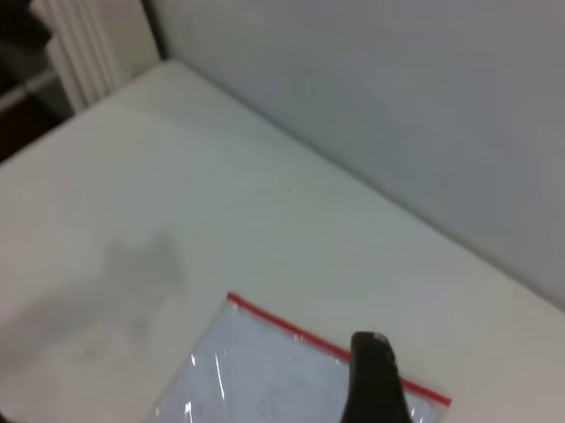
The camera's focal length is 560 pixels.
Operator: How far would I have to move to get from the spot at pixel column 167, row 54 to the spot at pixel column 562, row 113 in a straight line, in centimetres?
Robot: Close to 83.1 centimetres.
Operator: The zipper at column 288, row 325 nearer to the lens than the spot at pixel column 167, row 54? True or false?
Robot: true
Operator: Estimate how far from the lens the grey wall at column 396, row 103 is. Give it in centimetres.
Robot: Approximately 72.7 centimetres.
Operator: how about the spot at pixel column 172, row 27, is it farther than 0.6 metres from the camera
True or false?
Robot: true
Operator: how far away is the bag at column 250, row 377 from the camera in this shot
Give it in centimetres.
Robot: Estimated at 72.2 centimetres.
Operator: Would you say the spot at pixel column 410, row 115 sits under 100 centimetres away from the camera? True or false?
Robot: true
